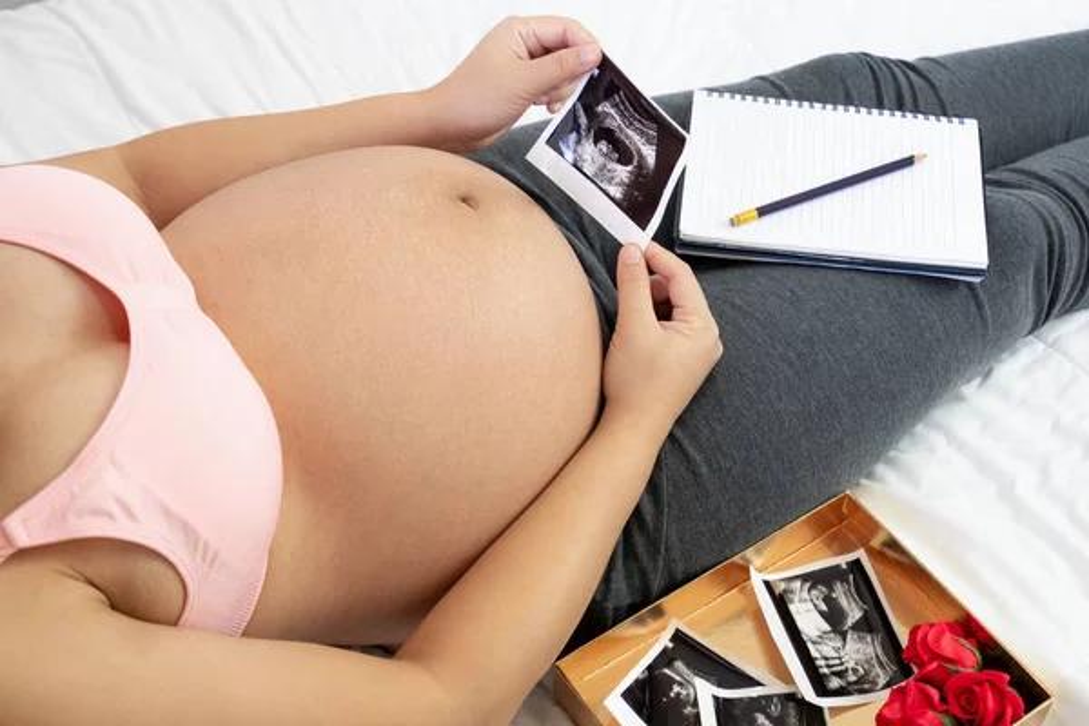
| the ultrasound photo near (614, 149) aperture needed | 10cm |
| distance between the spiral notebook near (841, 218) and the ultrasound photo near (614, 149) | 18cm |
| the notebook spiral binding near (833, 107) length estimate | 19cm |
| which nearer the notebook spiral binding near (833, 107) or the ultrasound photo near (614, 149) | the ultrasound photo |
